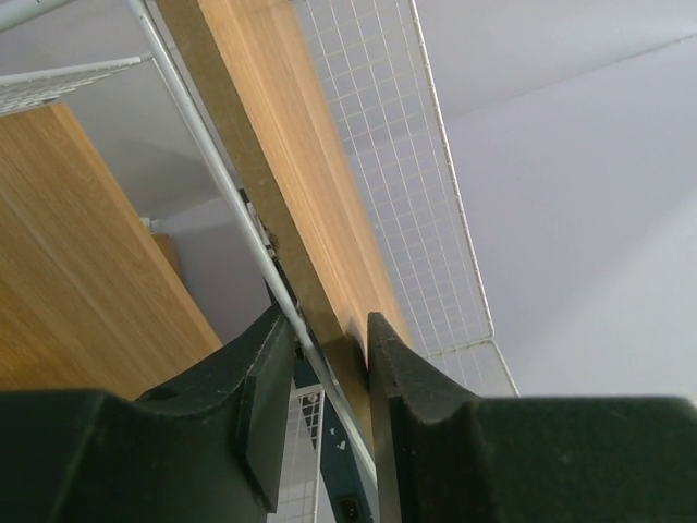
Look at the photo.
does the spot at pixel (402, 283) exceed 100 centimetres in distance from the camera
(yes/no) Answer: no
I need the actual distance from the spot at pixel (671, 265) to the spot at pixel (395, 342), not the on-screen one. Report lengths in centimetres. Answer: 74.7 centimetres
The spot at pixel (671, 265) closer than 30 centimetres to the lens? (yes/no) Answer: no
